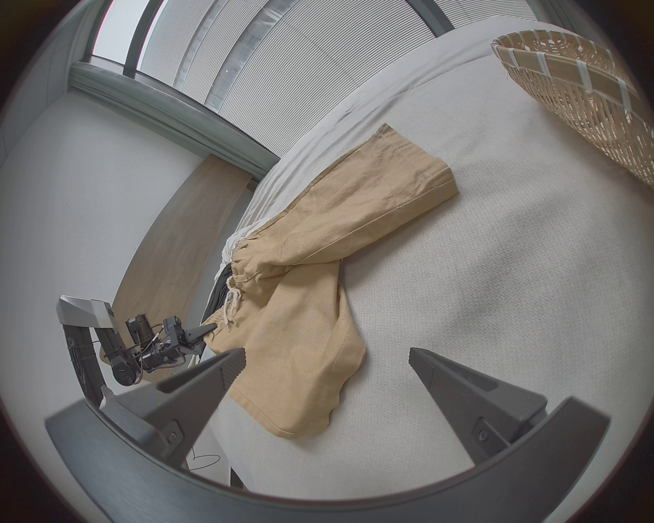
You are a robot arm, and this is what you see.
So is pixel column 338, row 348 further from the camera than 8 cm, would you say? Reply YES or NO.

YES

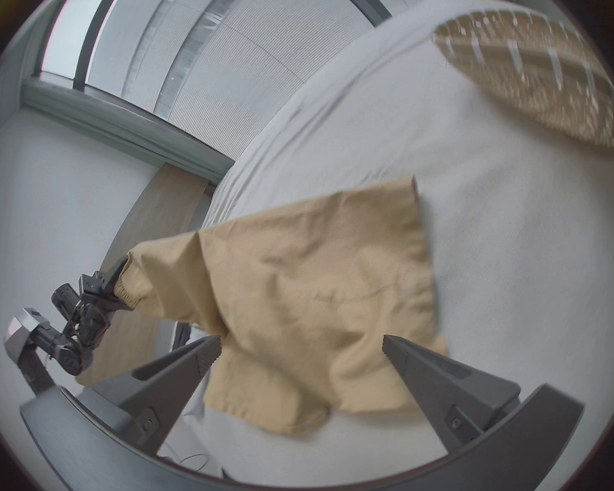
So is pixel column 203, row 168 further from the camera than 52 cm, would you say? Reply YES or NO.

YES

